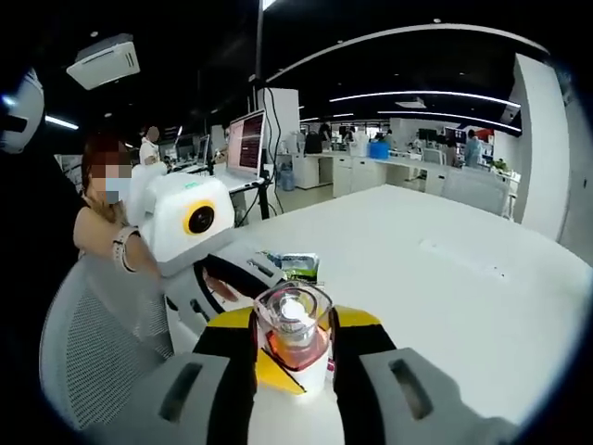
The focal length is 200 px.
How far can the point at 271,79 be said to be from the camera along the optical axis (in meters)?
3.40

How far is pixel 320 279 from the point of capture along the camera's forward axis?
14.27 inches

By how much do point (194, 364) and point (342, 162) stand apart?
3057mm

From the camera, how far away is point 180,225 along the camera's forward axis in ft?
0.37

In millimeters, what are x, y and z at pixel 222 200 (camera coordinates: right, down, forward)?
(-52, -16, 135)

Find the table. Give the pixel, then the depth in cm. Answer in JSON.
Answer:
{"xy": [445, 278], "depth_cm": 30.4}

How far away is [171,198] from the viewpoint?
105 mm

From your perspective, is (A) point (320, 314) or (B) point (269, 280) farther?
(B) point (269, 280)

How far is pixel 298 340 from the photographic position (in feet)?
0.32

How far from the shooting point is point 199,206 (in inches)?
4.63

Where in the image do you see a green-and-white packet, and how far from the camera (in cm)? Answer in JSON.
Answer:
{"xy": [298, 266], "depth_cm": 40.0}

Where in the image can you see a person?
[102,222]

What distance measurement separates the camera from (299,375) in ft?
0.34

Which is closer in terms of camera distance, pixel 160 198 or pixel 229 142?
pixel 160 198

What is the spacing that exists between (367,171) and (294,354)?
2761mm

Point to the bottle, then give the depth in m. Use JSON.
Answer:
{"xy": [295, 320], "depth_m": 0.095}

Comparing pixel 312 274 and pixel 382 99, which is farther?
pixel 382 99

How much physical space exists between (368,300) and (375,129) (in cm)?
547.1

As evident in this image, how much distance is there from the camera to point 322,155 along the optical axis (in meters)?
3.14

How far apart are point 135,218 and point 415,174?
14.733 feet

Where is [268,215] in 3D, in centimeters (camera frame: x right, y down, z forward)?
(-11.9, -2.9, 86.6)
